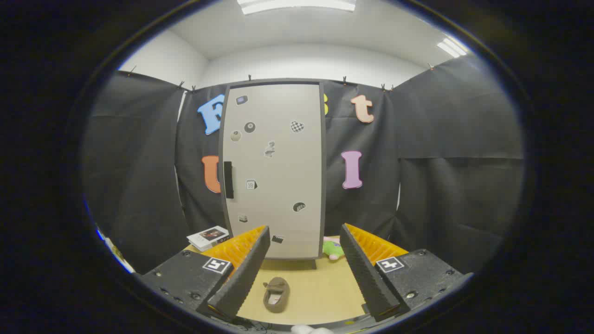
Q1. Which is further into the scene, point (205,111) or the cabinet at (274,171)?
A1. Point (205,111) is farther.

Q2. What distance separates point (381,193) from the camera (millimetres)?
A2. I'd say 1124 mm.

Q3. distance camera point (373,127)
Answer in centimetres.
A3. Its depth is about 105.1 cm.

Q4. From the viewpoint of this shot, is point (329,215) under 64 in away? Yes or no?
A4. Yes.

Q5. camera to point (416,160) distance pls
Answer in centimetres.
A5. 84.6 cm.

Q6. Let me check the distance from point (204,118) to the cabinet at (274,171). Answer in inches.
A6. Approximately 37.8 in.

